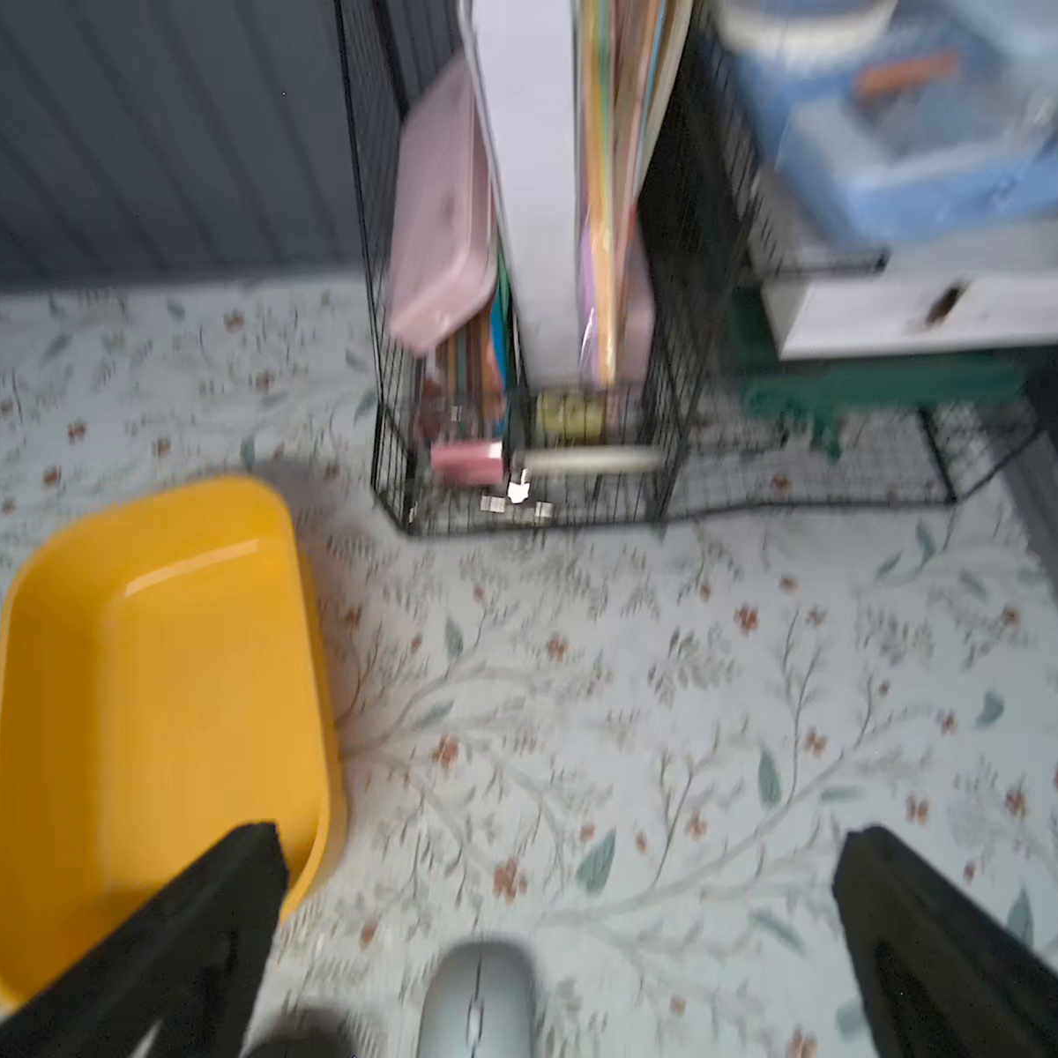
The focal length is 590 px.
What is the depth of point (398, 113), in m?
0.452
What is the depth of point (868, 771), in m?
0.359
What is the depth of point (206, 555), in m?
0.414
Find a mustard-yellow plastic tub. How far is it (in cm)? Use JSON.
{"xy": [164, 736], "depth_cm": 36.8}
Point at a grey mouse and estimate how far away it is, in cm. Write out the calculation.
Location: (476, 1016)
Endpoints: (425, 999), (534, 999)
Size in the image = 534 - 425 = 109 px
Physical size ≈ 5.7 cm
Distance from the camera = focal length * physical size / size in the image = 590 * 5.7 / 109 = 30.9 cm
